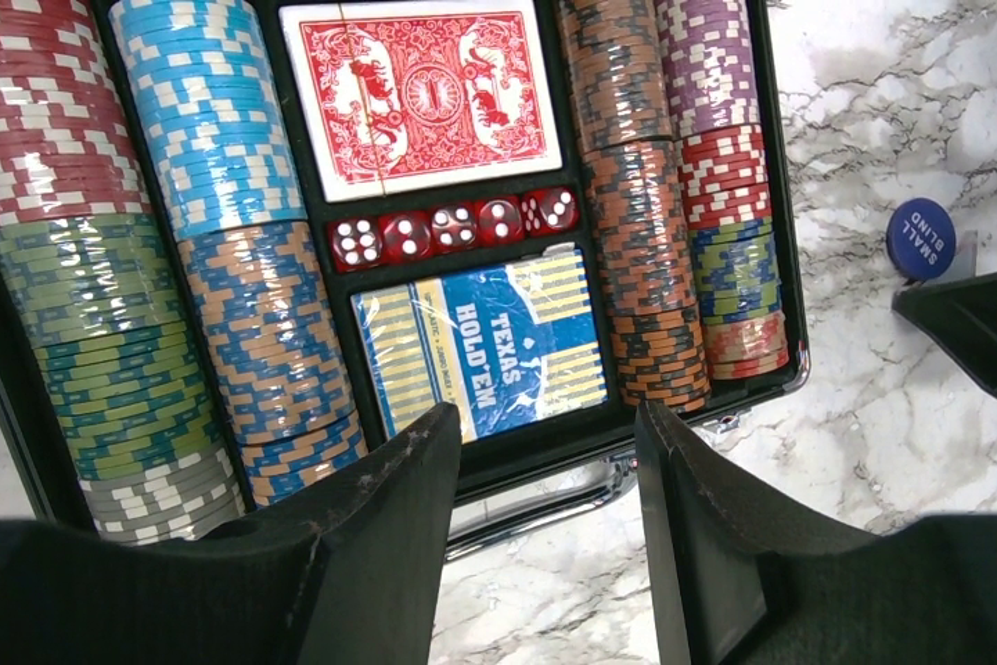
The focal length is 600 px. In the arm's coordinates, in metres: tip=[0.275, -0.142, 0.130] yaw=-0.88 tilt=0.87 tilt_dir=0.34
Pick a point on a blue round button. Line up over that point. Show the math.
Blue round button: at (918, 238)
Spot straight below the gripper: (469, 373)
Offset right in the image ≈ 0.268 m
Offset up in the image ≈ 0.062 m
Image right, in the arm's axes = (cos(yaw), sin(yaw)) = (cos(-0.88), sin(-0.88)) = (0.637, -0.771)
Image up, in the arm's axes = (-sin(yaw), cos(yaw)) = (0.771, 0.637)
Move = offset right × image right + offset up × image up = 0.268 × (0.637, -0.771) + 0.062 × (0.771, 0.637) = (0.219, -0.167) m
Target = tip + move = (0.275, -0.142) + (0.219, -0.167) = (0.494, -0.309) m
Length of the move = √(0.219² + (-0.167)²) = 0.275 m
Already lined up (within 0.02 m)? 0.275 ≥ 0.02, so no
